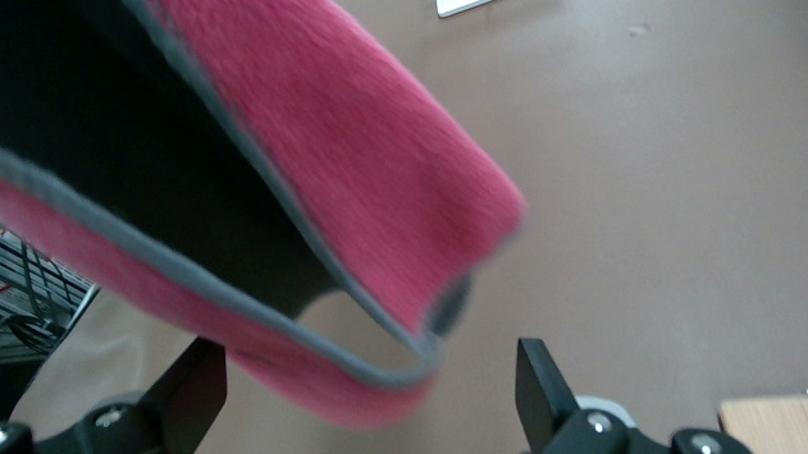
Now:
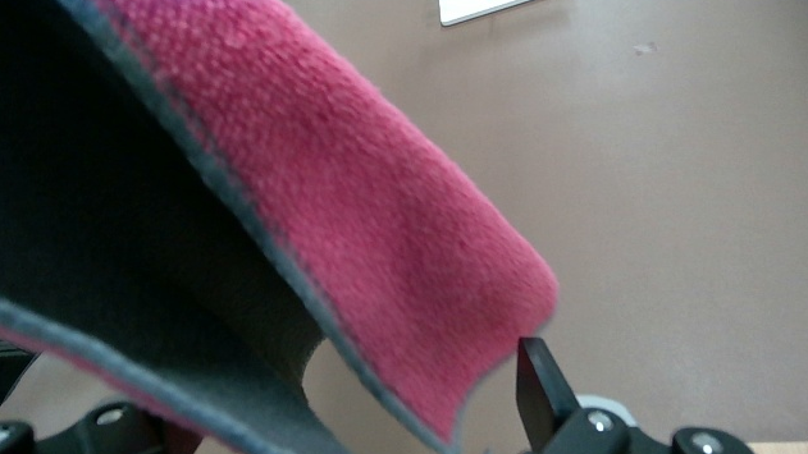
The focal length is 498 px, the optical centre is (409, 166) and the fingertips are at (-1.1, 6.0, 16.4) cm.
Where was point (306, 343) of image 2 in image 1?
[300, 289]
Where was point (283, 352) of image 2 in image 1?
[278, 294]
